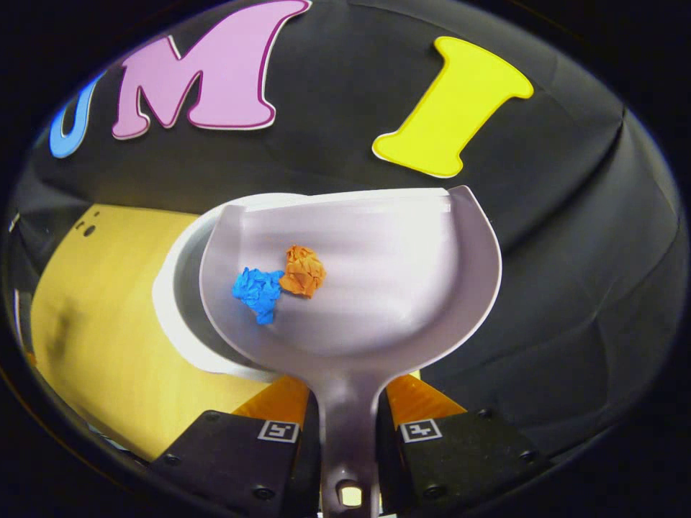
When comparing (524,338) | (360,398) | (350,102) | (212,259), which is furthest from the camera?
(524,338)

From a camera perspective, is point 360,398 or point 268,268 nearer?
point 360,398

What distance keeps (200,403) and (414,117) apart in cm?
60.1

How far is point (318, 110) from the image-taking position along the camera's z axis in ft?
0.872

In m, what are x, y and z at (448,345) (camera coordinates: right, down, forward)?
(0.056, 0.053, 0.108)

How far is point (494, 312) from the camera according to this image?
23.07 inches

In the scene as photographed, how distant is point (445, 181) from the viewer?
1.245 ft

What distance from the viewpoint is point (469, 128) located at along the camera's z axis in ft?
0.866

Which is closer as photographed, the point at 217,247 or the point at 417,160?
the point at 217,247

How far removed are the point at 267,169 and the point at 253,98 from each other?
0.519 feet

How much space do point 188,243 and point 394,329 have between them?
0.197m

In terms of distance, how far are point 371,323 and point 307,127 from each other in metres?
0.322

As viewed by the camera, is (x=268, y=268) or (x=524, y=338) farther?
(x=524, y=338)

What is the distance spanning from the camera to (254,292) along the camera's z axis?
0.520 ft

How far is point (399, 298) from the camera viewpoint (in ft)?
0.493

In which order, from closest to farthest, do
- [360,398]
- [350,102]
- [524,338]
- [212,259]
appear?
1. [360,398]
2. [212,259]
3. [350,102]
4. [524,338]

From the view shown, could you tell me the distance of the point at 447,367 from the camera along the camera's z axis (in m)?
0.695

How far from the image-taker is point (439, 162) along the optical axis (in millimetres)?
340

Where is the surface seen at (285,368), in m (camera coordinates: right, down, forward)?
(-0.034, 0.071, 0.114)

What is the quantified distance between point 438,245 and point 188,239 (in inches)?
8.54

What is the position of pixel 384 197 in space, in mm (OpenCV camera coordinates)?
(29, -53, 169)

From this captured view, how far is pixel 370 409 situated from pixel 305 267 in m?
0.113

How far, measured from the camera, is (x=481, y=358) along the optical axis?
592mm
